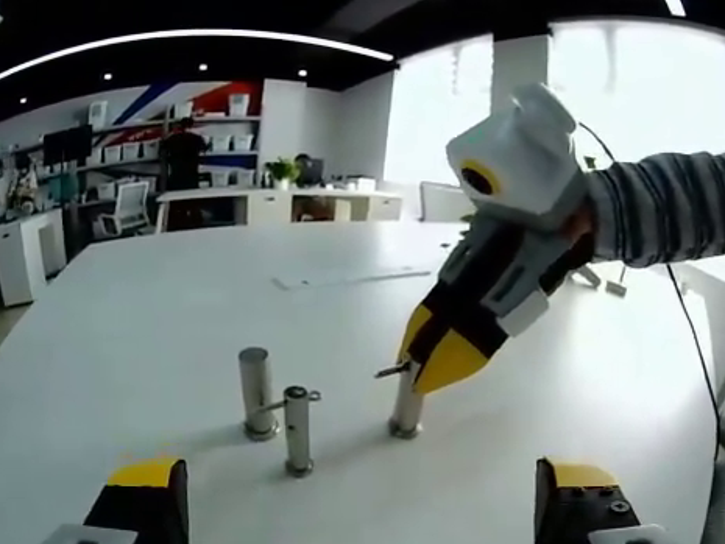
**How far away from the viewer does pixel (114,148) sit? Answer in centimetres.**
370.9cm.

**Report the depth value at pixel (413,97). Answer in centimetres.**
388.6cm.

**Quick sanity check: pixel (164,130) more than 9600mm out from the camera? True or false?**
False.

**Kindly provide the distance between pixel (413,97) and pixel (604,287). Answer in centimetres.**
391.1cm.

